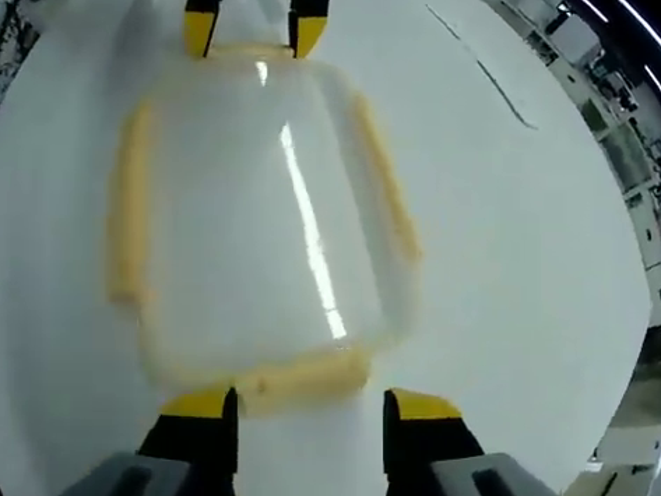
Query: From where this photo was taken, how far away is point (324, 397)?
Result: About 4.9 in.
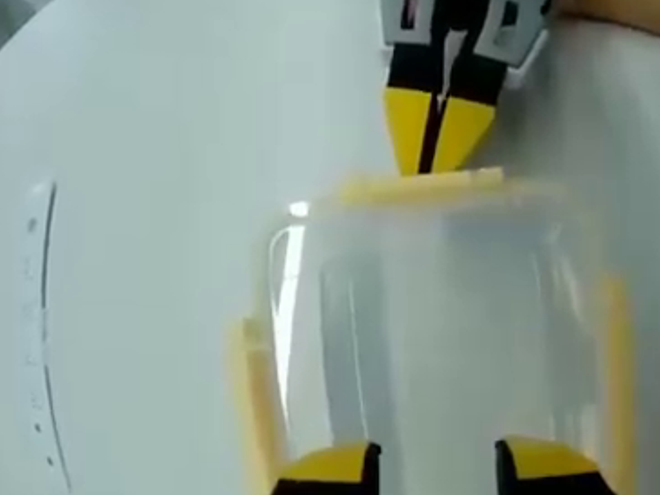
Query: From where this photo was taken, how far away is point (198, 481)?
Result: About 8.8 in.
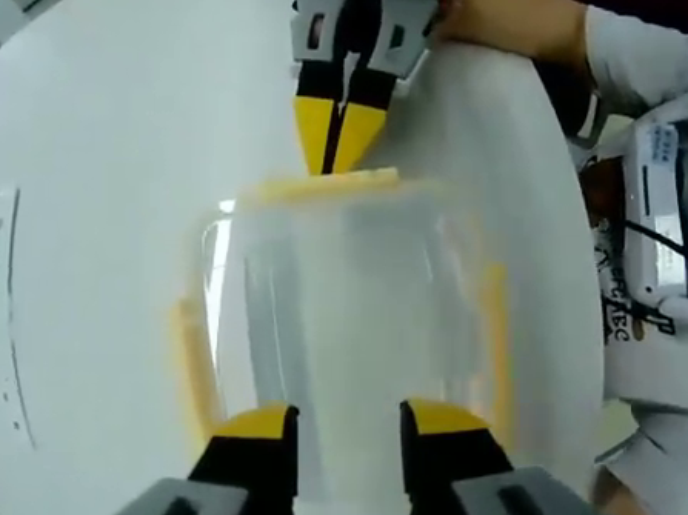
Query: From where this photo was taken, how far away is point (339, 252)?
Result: About 8.5 in.
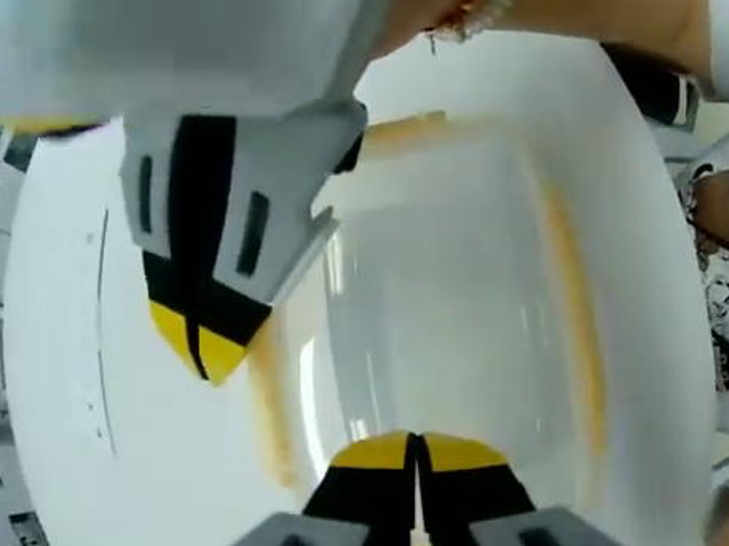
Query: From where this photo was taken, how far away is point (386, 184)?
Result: About 9.0 in.
